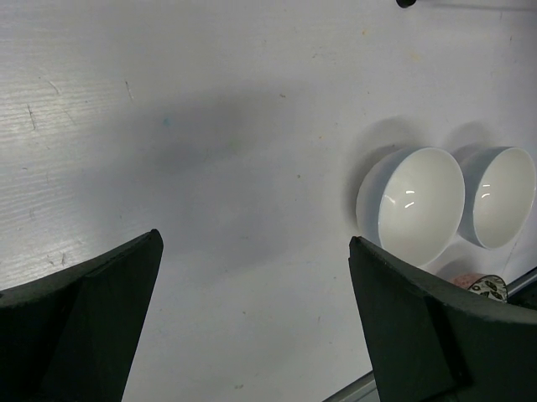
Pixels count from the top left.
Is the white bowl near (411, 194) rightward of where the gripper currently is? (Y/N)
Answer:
Y
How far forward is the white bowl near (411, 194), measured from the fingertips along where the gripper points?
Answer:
About 15.5 cm along the axis.
